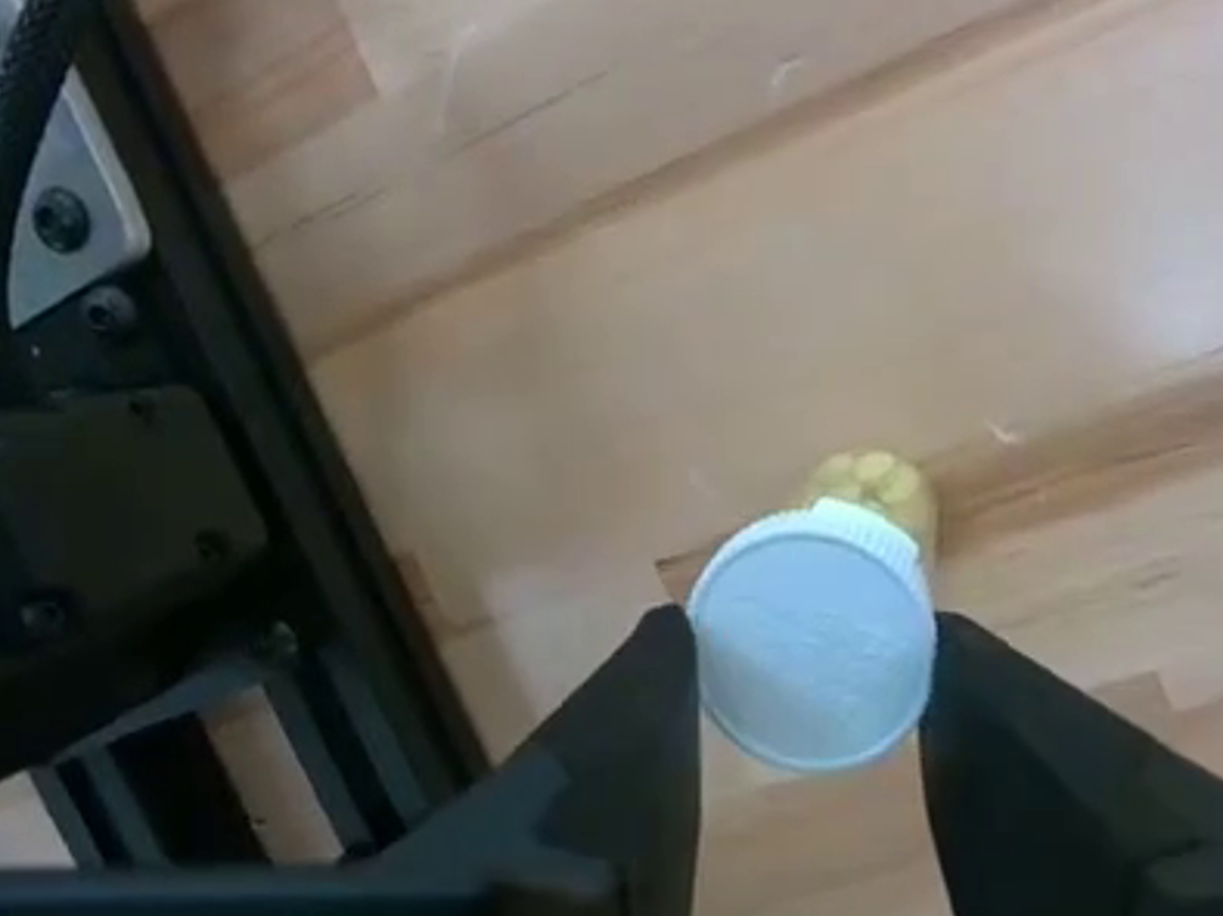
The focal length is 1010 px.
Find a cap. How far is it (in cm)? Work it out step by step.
Position in the image: (811, 597)
Edge pixels: (794, 514), (837, 768)
Apparent span = √((837 - 794)² + (768 - 514)²) = 258 px
Physical span ≈ 2.6 cm
Depth = focal length · physical span / apparent span = 1010 · 2.6 / 258 = 10.2 cm
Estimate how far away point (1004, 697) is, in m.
0.083
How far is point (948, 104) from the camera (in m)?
0.145
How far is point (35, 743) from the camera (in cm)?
13.6
